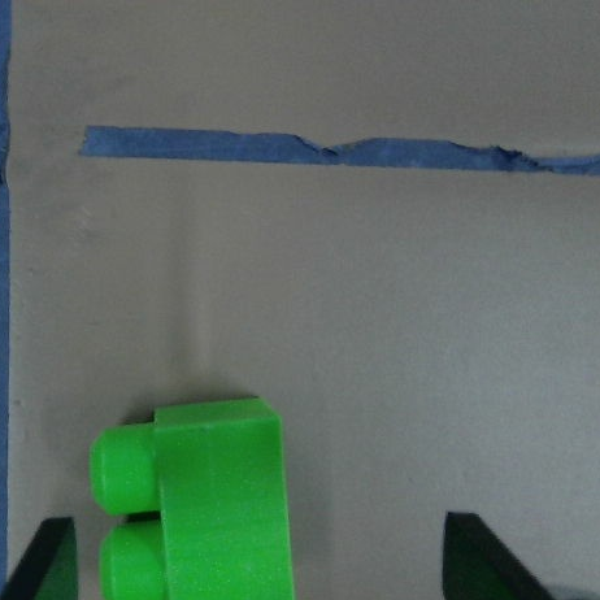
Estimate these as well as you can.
The TCP must translate sideways to align with the green block at <213, 564>, by one centimetre to the left.
The gripper's vertical error to the green block at <213, 564>, expressed in its own frame, is two centimetres down.
